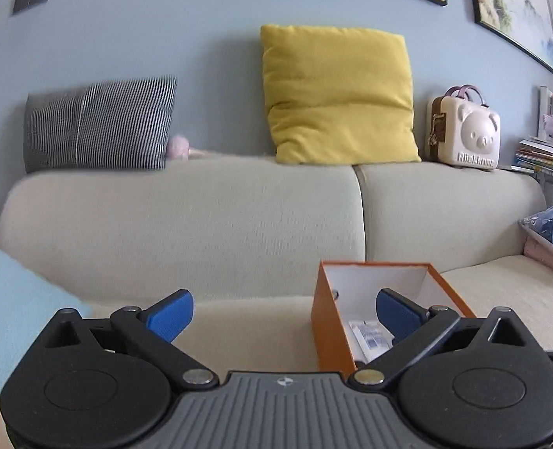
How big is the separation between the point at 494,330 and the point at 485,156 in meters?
1.01

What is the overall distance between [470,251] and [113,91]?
108.5 cm

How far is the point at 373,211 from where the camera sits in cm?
70.0

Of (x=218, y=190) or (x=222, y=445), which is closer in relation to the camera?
(x=222, y=445)

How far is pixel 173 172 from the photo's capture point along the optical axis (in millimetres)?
619

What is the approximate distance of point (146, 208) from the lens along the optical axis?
1.957ft

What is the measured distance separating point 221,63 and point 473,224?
881mm

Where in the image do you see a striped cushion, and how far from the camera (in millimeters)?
(100, 124), 562 millimeters

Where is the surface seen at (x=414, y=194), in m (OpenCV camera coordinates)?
(0.372, -0.080, 0.721)

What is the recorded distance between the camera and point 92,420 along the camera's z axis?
0.04 metres

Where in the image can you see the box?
[326, 321]

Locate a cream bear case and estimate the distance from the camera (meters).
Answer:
[465, 133], 0.759 meters

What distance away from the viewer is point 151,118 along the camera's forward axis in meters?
0.58

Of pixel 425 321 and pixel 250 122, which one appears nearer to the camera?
pixel 425 321

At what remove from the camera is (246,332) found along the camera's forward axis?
497mm

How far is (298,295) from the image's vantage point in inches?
25.65

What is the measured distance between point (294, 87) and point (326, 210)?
0.32 meters

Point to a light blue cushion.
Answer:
[6,301]

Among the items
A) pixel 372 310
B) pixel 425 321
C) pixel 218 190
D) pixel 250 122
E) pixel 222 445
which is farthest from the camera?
pixel 250 122

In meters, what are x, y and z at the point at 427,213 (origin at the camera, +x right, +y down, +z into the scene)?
(0.415, -0.028, 0.720)

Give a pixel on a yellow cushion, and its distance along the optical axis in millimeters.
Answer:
(338, 94), 684 millimeters

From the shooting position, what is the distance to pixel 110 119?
564 millimetres
